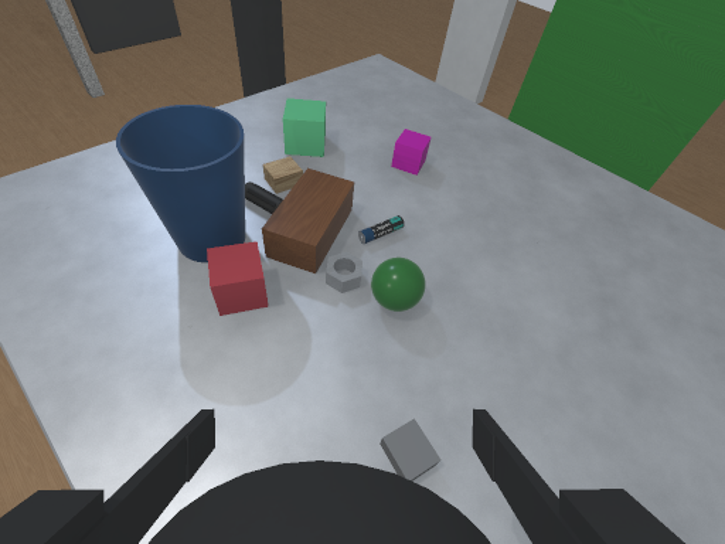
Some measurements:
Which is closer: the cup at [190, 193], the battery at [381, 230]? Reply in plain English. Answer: That's the cup.
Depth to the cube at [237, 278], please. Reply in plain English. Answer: I'd say 0.308 m.
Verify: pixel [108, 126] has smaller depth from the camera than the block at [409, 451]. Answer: No.
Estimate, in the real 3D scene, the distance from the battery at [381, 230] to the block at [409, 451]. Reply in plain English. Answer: Around 0.212 m, point to point.
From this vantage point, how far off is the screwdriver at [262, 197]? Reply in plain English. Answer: It's roughly 0.404 m from the lens.
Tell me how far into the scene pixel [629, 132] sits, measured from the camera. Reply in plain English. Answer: 1.235 m, roughly.
